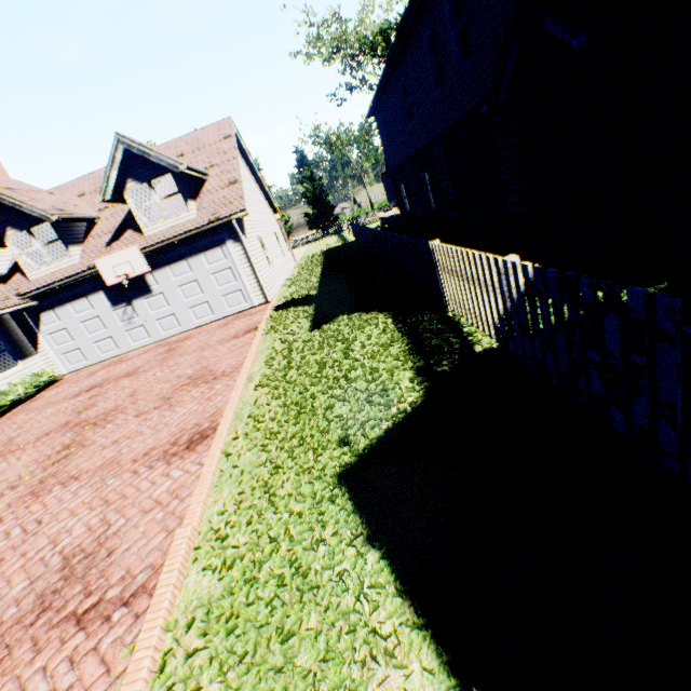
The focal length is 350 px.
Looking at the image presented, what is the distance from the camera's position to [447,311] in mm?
6430

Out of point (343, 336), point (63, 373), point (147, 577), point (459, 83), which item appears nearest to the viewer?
point (147, 577)

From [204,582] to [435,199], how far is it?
1515cm

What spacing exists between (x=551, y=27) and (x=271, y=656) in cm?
808

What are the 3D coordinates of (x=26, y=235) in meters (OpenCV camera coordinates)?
(-12.92, -4.44, 13.99)

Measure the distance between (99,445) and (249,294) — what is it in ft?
27.3

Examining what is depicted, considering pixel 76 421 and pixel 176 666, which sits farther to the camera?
pixel 76 421

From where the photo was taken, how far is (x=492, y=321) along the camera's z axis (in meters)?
4.49

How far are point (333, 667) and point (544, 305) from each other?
330 cm

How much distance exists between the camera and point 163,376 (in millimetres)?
9555

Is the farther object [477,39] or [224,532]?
[477,39]

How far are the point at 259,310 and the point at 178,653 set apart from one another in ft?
37.5

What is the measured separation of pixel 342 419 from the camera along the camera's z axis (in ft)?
15.4

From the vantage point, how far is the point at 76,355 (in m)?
14.6

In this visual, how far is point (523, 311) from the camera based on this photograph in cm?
358

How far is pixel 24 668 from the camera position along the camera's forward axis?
313 centimetres

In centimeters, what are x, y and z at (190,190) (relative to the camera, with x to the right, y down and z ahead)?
(-602, -602, 1342)

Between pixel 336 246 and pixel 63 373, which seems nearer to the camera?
pixel 63 373

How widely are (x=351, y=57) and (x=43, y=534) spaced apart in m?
44.5

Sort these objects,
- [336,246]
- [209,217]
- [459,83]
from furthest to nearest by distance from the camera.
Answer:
[336,246] > [209,217] > [459,83]

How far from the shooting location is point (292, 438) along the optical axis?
4.75 m

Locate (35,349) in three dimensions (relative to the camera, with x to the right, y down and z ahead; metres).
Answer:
(-12.89, 0.16, 14.34)

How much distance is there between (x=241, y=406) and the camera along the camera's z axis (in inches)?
245
